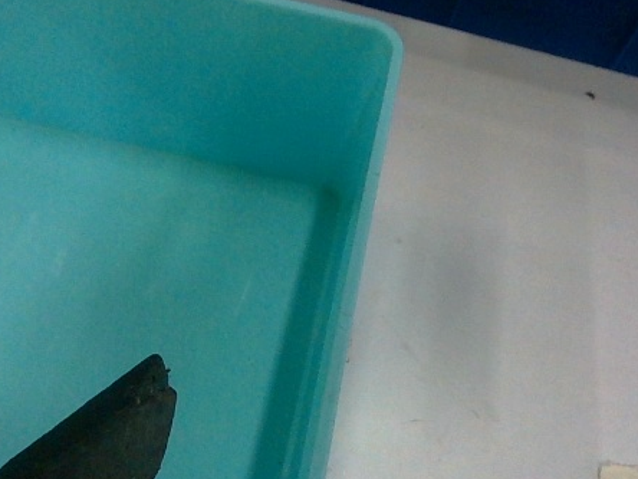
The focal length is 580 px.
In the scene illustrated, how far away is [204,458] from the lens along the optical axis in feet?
0.74

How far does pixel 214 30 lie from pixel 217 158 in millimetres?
77

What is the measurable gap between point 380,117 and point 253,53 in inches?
2.70

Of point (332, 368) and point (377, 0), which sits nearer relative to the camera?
point (332, 368)

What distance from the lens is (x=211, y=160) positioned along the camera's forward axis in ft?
0.97

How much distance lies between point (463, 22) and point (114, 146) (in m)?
0.48

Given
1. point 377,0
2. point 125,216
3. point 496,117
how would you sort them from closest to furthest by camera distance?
point 125,216
point 496,117
point 377,0

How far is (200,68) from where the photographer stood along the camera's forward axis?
0.807ft

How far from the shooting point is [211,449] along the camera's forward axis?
22.8cm

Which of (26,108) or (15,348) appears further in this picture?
(26,108)

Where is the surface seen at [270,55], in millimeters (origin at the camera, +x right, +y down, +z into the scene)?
(-19, -74, 233)

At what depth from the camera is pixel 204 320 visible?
25.5cm

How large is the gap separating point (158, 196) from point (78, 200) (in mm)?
37

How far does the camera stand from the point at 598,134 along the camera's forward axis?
13.33 inches

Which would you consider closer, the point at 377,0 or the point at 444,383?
the point at 444,383

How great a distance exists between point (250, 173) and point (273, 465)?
142mm

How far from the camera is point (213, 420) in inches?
9.20

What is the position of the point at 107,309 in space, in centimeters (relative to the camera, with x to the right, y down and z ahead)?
(-9.1, 3.0, 25.4)

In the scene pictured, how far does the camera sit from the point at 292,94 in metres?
0.25

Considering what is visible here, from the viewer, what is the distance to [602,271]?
0.938 feet

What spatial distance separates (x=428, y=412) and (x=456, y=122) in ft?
0.56

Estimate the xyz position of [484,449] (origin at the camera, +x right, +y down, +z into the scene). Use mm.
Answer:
(69, 87, 233)

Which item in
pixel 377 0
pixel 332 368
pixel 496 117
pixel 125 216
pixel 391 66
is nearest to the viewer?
pixel 332 368
